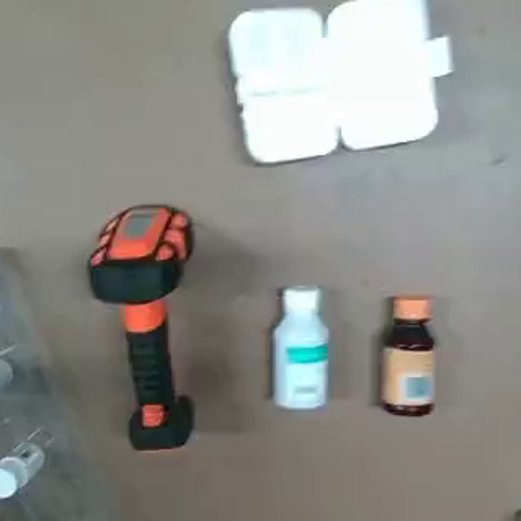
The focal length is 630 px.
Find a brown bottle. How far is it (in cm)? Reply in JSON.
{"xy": [409, 345], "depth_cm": 52.7}
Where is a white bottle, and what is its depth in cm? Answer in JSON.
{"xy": [299, 337], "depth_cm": 52.3}
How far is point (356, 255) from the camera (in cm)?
54.6
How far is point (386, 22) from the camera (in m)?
0.472
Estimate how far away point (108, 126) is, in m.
0.520
